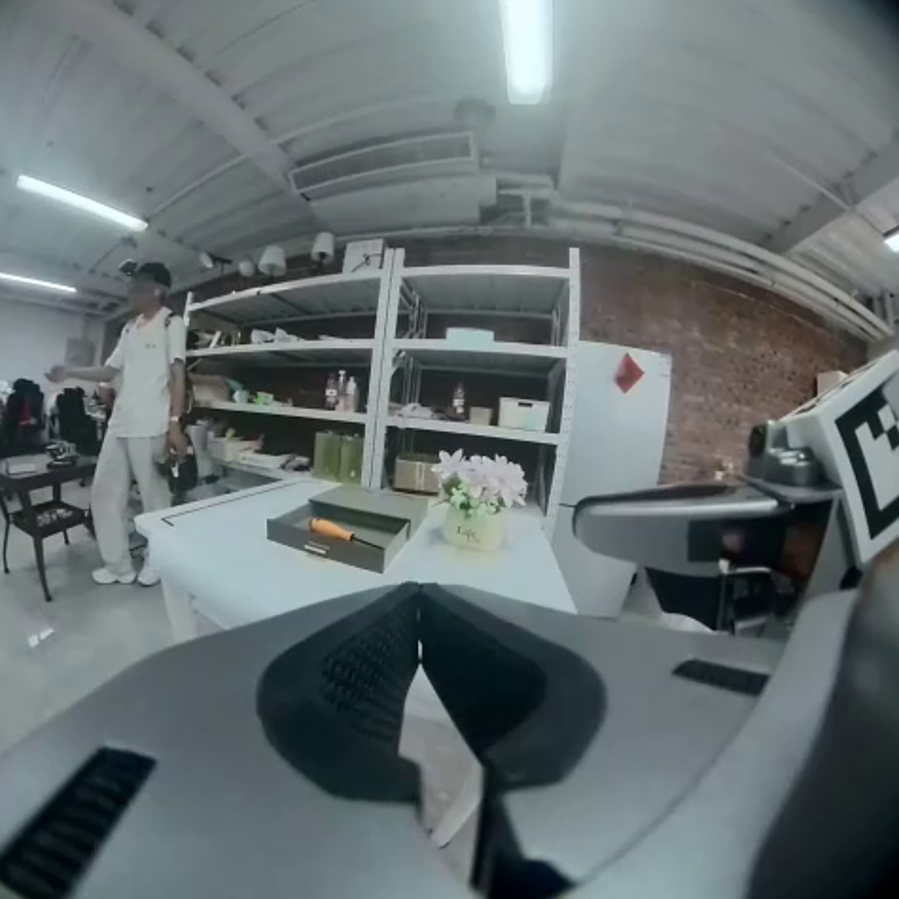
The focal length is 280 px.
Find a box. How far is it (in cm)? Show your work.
Location: (515, 413)
Edges: (498, 411), (547, 417)
Size in the image = √((547 - 498)² + (417 - 411)²) = 49 px
Real size ≈ 24.4 cm
Depth = focal length × real size / size in the image = 280 × 24.4 / 49 = 139.4 cm
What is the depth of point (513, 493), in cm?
51.8
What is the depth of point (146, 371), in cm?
110.5
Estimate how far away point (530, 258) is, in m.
1.85
